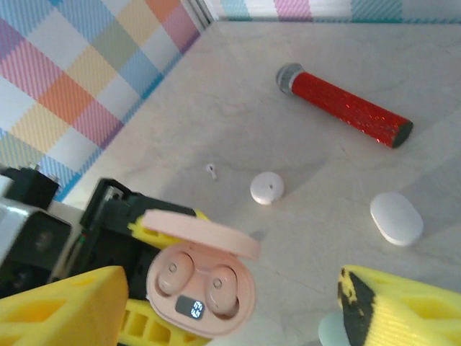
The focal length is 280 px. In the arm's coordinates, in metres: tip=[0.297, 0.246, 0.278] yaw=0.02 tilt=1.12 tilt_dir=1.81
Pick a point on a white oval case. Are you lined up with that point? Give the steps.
White oval case: pixel (396, 218)
Where the gripper would land if lowered straight down: (333, 341)
Gap right in the image ≈ 0.089 m
Gap up in the image ≈ 0.109 m
Image right, in the arm's axes = (cos(yaw), sin(yaw)) = (cos(0.02), sin(0.02)) = (1.000, 0.020)
Image up, in the arm's axes = (-sin(yaw), cos(yaw)) = (-0.020, 1.000)
Move = gap right × image right + gap up × image up = 0.089 × (1.000, 0.020) + 0.109 × (-0.020, 1.000) = (0.087, 0.111) m
New position = tip + move = (0.297, 0.246) + (0.087, 0.111) = (0.384, 0.357) m
Distance to move = √(0.087² + 0.111²) = 0.141 m
Lined up (within 0.02 m)? 0.141 ≥ 0.02, so no
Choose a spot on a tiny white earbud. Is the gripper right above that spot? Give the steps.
Tiny white earbud: pixel (212, 171)
Where the gripper would land if lowered straight down: (333, 341)
Gap right in the image ≈ -0.145 m
Gap up in the image ≈ 0.255 m
Image right, in the arm's axes = (cos(yaw), sin(yaw)) = (cos(0.02), sin(0.02)) = (1.000, 0.020)
Image up, in the arm's axes = (-sin(yaw), cos(yaw)) = (-0.020, 1.000)
Move = gap right × image right + gap up × image up = -0.145 × (1.000, 0.020) + 0.255 × (-0.020, 1.000) = (-0.150, 0.252) m
New position = tip + move = (0.297, 0.246) + (-0.150, 0.252) = (0.147, 0.498) m
Distance to move = √((-0.150)² + 0.252²) = 0.293 m
Lined up (within 0.02 m)? 0.293 ≥ 0.02, so no
